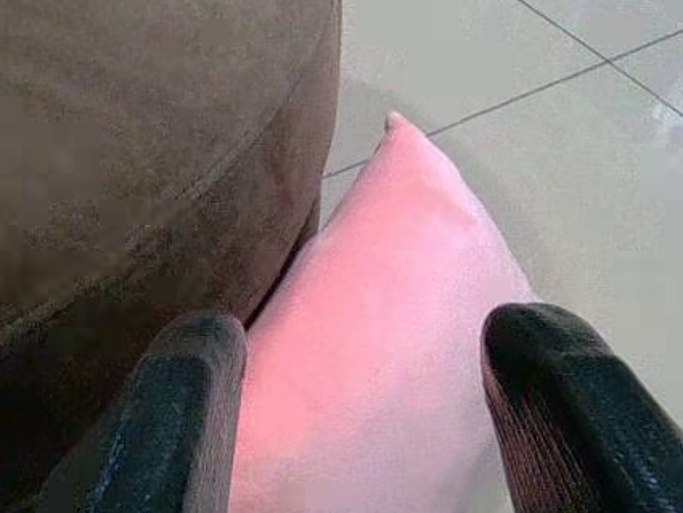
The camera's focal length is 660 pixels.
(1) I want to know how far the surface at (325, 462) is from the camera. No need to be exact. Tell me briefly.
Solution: Depth: 411 mm.
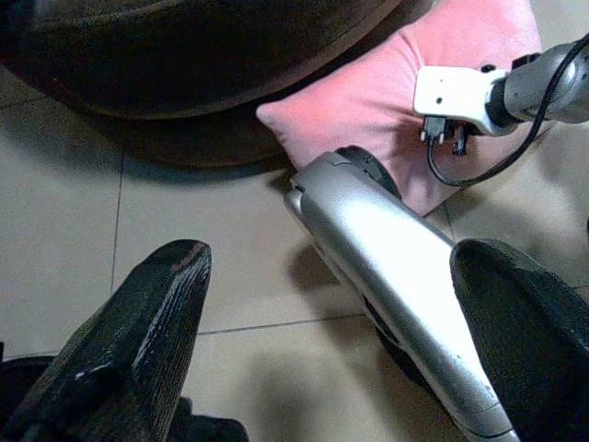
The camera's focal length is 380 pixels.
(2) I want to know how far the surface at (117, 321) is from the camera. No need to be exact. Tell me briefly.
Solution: Depth: 63 mm.
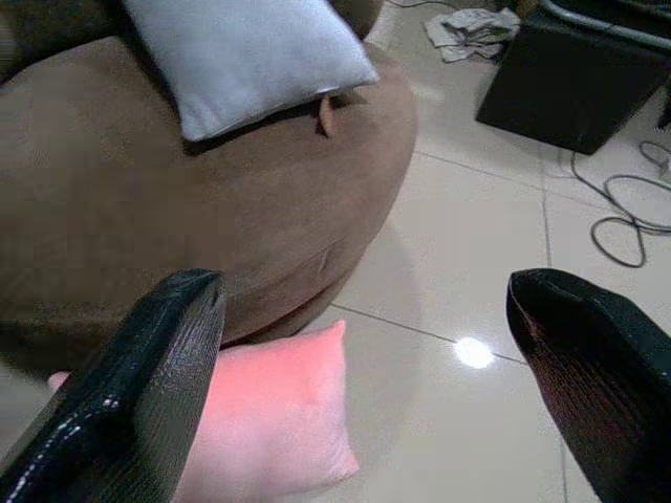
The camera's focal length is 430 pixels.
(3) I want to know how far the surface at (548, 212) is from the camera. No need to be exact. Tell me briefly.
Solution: Depth: 1103 mm.
